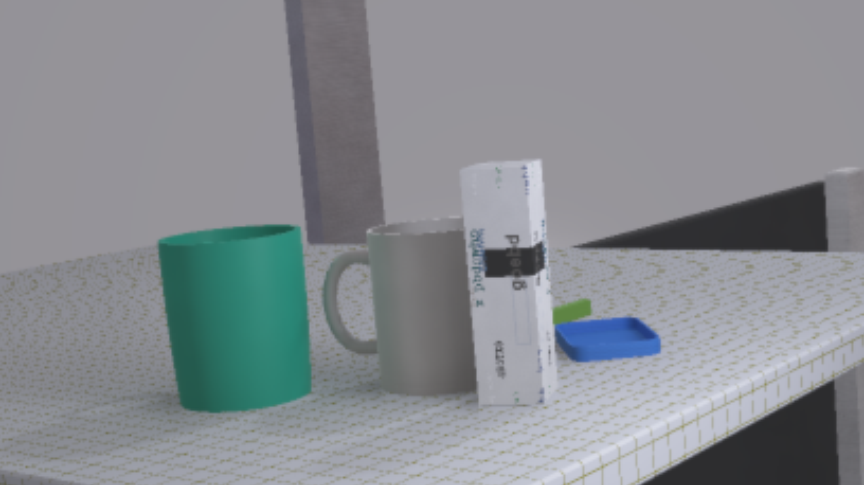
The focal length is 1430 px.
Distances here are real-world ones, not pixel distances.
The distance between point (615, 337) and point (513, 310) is 20.5 centimetres.
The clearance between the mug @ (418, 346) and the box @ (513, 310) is 0.9 centimetres.
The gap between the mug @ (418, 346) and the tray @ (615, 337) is 4.9 centimetres.
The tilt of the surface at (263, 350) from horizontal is 88°.
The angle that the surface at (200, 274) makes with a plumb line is 0°.
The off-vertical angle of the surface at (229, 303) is 1°.
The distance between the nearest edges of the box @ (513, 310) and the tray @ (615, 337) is 7.8 centimetres.
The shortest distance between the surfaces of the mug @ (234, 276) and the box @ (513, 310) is 12.7 centimetres.
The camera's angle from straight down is 83°.
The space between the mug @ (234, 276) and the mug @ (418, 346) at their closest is 1.1 centimetres.
